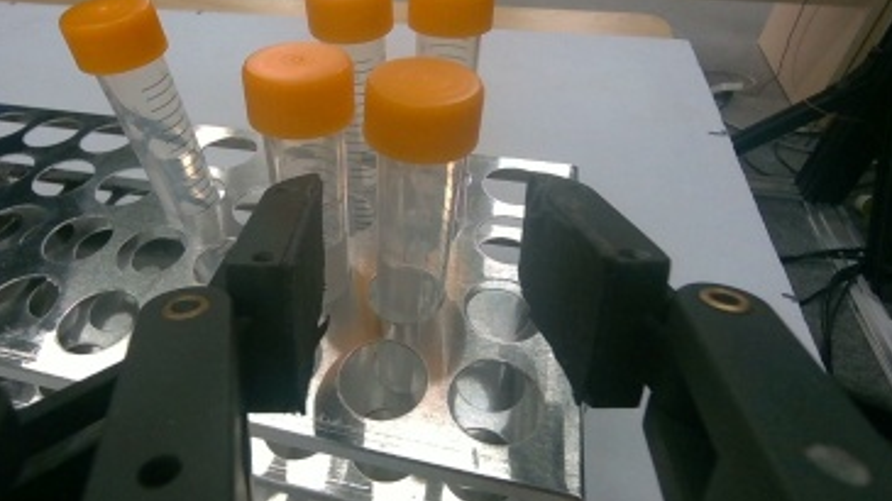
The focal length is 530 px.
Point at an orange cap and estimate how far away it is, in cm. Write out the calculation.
Position in the image: (111, 28)
Endpoints: (71, 49), (156, 17)
Apparent span = √((156 − 71)² + (49 − 17)²) = 91 px
Actual span ≈ 1.9 cm
Depth = focal length × actual span / apparent span = 530 × 1.9 / 91 = 11.1 cm
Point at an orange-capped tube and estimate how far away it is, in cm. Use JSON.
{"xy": [424, 111], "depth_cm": 8.8}
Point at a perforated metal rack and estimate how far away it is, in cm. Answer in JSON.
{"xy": [25, 245], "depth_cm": 14.6}
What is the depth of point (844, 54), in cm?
136.7
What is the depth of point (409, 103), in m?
0.088
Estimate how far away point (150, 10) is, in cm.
12.1
